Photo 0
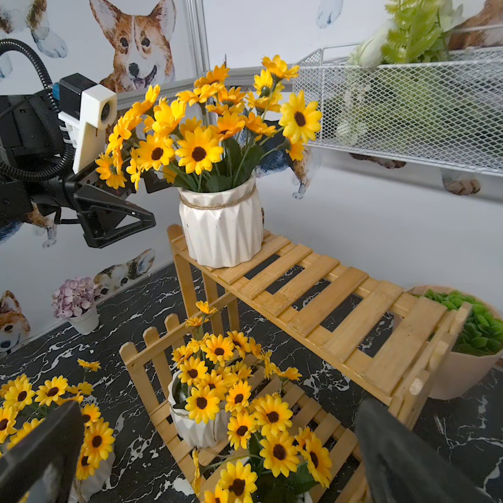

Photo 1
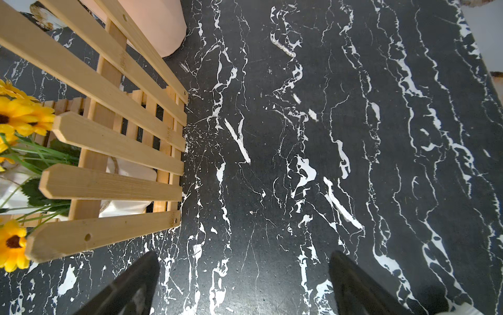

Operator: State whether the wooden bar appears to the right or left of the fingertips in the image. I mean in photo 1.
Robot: left
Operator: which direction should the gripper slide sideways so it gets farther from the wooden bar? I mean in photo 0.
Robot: left
